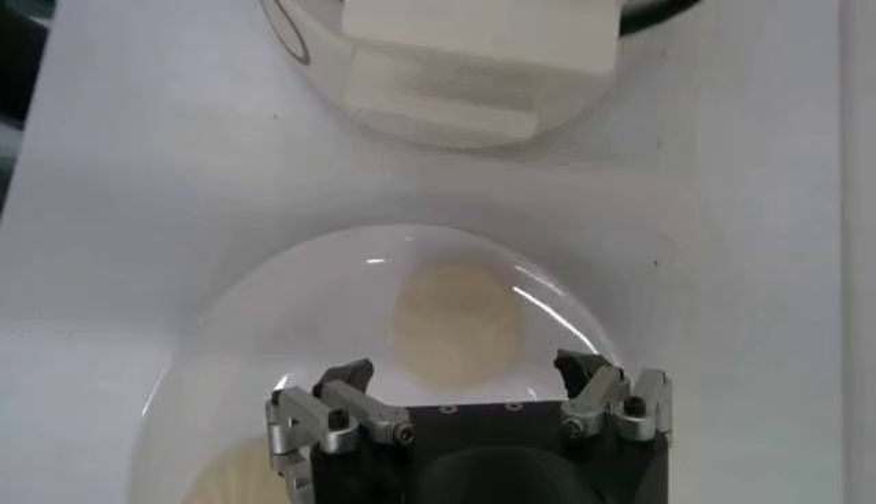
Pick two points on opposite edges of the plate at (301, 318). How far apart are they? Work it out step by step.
Physical size ≈ 27.7 cm
Edges: (154, 396), (562, 283)
Apparent size = √((562 − 154)² + (396 − 283)²) = 423 px
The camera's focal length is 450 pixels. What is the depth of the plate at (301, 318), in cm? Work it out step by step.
Depth = focal length × physical size / apparent size = 450 × 27.7 / 423 = 29.5 cm
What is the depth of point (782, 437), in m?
0.34
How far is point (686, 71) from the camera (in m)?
0.37
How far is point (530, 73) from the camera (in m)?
0.14
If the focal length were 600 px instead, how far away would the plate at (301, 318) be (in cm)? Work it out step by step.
Depth = focal length × physical size / apparent size = 600 × 27.7 / 423 = 39.3 cm
